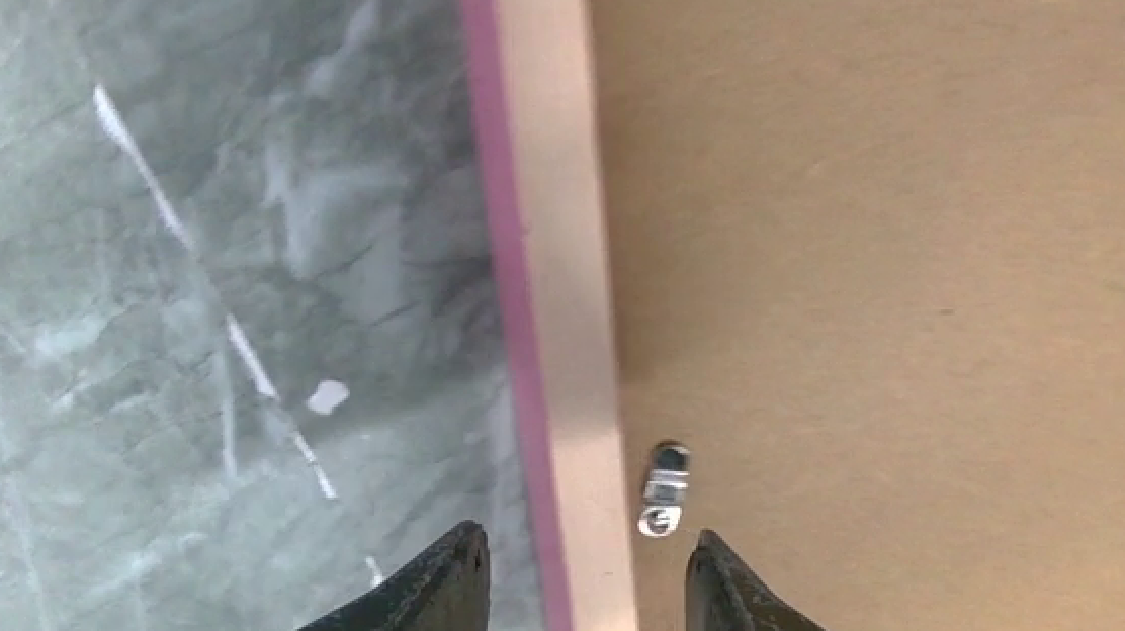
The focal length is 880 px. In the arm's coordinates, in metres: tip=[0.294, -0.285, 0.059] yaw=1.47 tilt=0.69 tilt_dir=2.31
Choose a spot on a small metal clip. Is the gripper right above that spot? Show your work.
Small metal clip: at (670, 460)
Going straight down, the gripper lands at: (492, 450)
Gap right in the picture ~ 0.037 m
Gap up in the picture ~ -0.004 m
Picture right, in the arm's axes = (cos(yaw), sin(yaw)) = (cos(1.47), sin(1.47)) = (0.101, 0.995)
Picture up, in the arm's axes = (-sin(yaw), cos(yaw)) = (-0.995, 0.101)
Move = gap right * picture right + gap up * picture up = 0.037 * (0.101, 0.995) + (-0.004) * (-0.995, 0.101) = (0.008, 0.036) m
Goal = tip + move = (0.294, -0.285) + (0.008, 0.036) = (0.302, -0.249) m
Length of the move = sqrt(0.008**2 + 0.036**2) = 0.037 m
Lined up (within 0.02 m)? 0.037 >= 0.02, so no
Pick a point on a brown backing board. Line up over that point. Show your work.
Brown backing board: at (1045, 197)
Going straight down, the gripper lands at: (492, 450)
Gap right in the picture ~ 0.126 m
Gap up in the picture ~ 0.050 m
Picture right, in the arm's axes = (cos(yaw), sin(yaw)) = (cos(1.47), sin(1.47)) = (0.101, 0.995)
Picture up, in the arm's axes = (-sin(yaw), cos(yaw)) = (-0.995, 0.101)
Move = gap right * picture right + gap up * picture up = 0.126 * (0.101, 0.995) + 0.050 * (-0.995, 0.101) = (-0.037, 0.130) m
Goal = tip + move = (0.294, -0.285) + (-0.037, 0.130) = (0.257, -0.155) m
Length of the move = sqrt((-0.037)**2 + 0.130**2) = 0.135 m
Lined up to begin with (within 0.02 m)? 0.135 >= 0.02, so no
